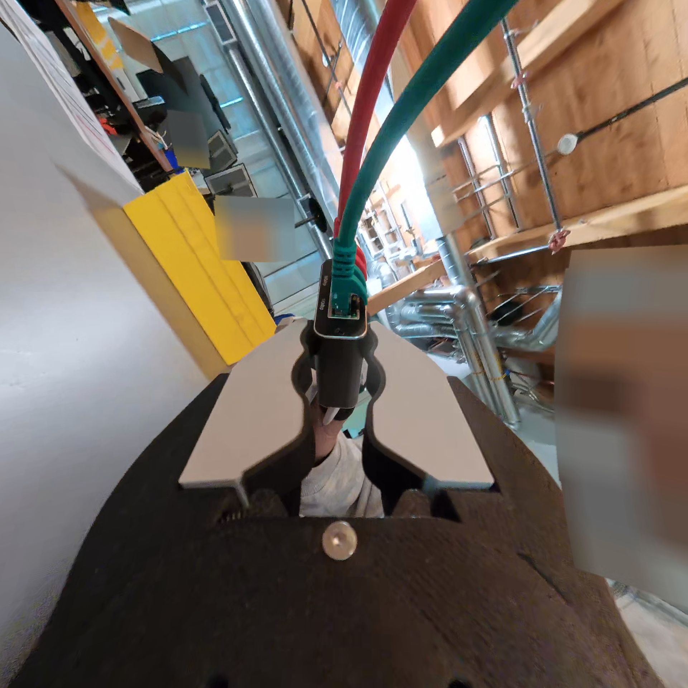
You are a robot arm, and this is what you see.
3D dist the small black switch at (337, 366) to the spot at pixel (373, 256): 492 centimeters.
3D dist the spot at pixel (594, 105) to the spot at pixel (589, 101): 5 centimeters.
3D dist the spot at pixel (358, 4) to the spot at pixel (22, 564): 348 centimeters.
